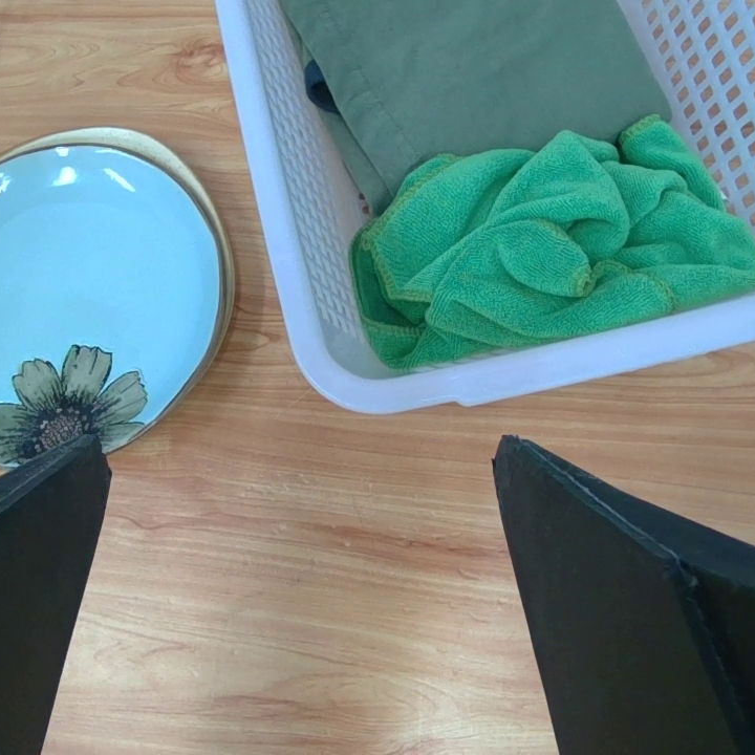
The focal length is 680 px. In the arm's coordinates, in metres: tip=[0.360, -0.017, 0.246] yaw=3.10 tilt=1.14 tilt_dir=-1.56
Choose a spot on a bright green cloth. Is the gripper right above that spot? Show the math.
Bright green cloth: pixel (560, 242)
Where the gripper would land: (354, 513)
Offset right in the image ~ 0.096 m
Offset up in the image ~ 0.105 m
Image right, in the arm's axes = (cos(yaw), sin(yaw)) = (cos(3.10), sin(3.10)) = (-0.999, 0.042)
Image up, in the arm's axes = (-sin(yaw), cos(yaw)) = (-0.042, -0.999)
Move = offset right * image right + offset up * image up = 0.096 * (-0.999, 0.042) + 0.105 * (-0.042, -0.999) = (-0.100, -0.101) m
Target = tip + move = (0.360, -0.017) + (-0.100, -0.101) = (0.260, -0.118) m
Length of the move = sqrt((-0.100)**2 + (-0.101)**2) = 0.142 m
Lined up (within 0.02 m)? 0.142 >= 0.02, so no
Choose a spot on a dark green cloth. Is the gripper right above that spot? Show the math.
Dark green cloth: pixel (462, 77)
Where the gripper would land: (354, 513)
Offset right in the image ~ 0.068 m
Offset up in the image ~ 0.226 m
Image right, in the arm's axes = (cos(yaw), sin(yaw)) = (cos(3.10), sin(3.10)) = (-0.999, 0.042)
Image up, in the arm's axes = (-sin(yaw), cos(yaw)) = (-0.042, -0.999)
Move = offset right * image right + offset up * image up = 0.068 * (-0.999, 0.042) + 0.226 * (-0.042, -0.999) = (-0.077, -0.223) m
Target = tip + move = (0.360, -0.017) + (-0.077, -0.223) = (0.283, -0.240) m
Length of the move = sqrt((-0.077)**2 + (-0.223)**2) = 0.236 m
Lined up (within 0.02 m)? 0.236 >= 0.02, so no
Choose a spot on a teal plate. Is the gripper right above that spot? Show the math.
Teal plate: pixel (62, 302)
Where the gripper would land: (354, 513)
Offset right in the image ~ -0.168 m
Offset up in the image ~ 0.123 m
Image right, in the arm's axes = (cos(yaw), sin(yaw)) = (cos(3.10), sin(3.10)) = (-0.999, 0.042)
Image up, in the arm's axes = (-sin(yaw), cos(yaw)) = (-0.042, -0.999)
Move = offset right * image right + offset up * image up = -0.168 * (-0.999, 0.042) + 0.123 * (-0.042, -0.999) = (0.163, -0.130) m
Target = tip + move = (0.360, -0.017) + (0.163, -0.130) = (0.523, -0.147) m
Length of the move = sqrt(0.163**2 + (-0.130)**2) = 0.208 m
Lined up (within 0.02 m)? 0.208 >= 0.02, so no
